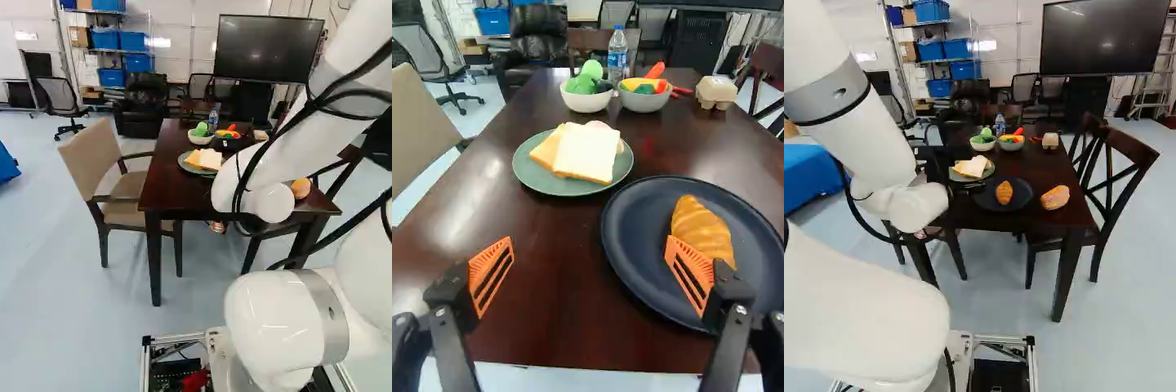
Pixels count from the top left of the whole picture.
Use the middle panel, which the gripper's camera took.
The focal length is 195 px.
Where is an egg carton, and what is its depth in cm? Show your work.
Location: (716, 91)
Endpoints: (716, 75), (716, 108)
Size in pixels = 108 − 75 = 33 px
Real size ≈ 10.3 cm
Distance from the camera = focal length × real size / size in pixels = 195 × 10.3 / 33 = 60.9 cm
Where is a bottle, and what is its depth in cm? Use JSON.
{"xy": [617, 53], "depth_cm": 61.6}
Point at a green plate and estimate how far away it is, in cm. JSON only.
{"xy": [528, 175], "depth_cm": 38.9}
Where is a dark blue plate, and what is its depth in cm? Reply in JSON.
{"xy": [643, 282], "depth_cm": 23.7}
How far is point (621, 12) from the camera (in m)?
2.235
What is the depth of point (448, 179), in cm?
39.5
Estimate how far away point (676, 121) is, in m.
0.575
